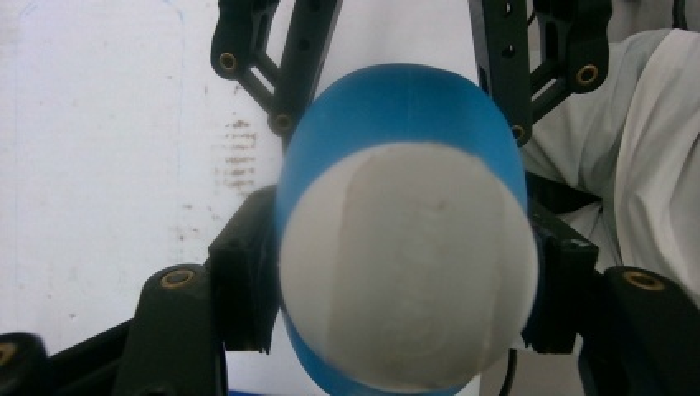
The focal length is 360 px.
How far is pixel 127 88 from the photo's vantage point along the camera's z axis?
1.137ft

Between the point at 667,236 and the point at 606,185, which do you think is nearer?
the point at 667,236

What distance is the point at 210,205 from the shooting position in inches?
13.53

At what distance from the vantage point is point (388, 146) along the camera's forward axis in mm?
61

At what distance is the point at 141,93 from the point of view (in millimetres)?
345

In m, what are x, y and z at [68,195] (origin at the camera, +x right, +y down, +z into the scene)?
(-0.285, -0.003, 0.360)

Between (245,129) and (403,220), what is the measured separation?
302 mm

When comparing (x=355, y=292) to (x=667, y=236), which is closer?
(x=355, y=292)

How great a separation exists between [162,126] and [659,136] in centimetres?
50.9

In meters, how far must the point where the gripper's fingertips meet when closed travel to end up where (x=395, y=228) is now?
0.051

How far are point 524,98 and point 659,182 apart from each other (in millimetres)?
404

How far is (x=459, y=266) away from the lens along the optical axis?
0.063 m

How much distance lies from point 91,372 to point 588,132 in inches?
19.46

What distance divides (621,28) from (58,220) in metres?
1.274

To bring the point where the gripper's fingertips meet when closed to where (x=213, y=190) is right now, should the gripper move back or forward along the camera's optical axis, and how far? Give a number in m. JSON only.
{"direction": "forward", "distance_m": 0.229}

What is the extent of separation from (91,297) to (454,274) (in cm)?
42.1

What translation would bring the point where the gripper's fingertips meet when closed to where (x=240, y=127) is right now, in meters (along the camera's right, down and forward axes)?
(-0.113, -0.074, 0.223)

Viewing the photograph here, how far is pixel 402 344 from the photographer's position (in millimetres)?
67

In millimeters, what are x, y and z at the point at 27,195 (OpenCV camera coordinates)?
(-331, -3, 364)

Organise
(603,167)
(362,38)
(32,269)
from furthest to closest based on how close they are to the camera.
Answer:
(603,167)
(32,269)
(362,38)

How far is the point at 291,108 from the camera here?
10.8 cm

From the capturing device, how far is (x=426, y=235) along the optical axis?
0.063 m

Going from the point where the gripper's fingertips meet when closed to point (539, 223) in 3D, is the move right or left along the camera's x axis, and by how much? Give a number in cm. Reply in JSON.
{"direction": "right", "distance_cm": 3.3}

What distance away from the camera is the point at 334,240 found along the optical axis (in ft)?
0.212

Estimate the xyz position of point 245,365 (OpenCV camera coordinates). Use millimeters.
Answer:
(-103, 163, 349)

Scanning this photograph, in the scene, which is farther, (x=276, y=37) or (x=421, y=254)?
(x=276, y=37)

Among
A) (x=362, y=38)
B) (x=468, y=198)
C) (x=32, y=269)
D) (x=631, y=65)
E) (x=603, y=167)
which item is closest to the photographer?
(x=468, y=198)
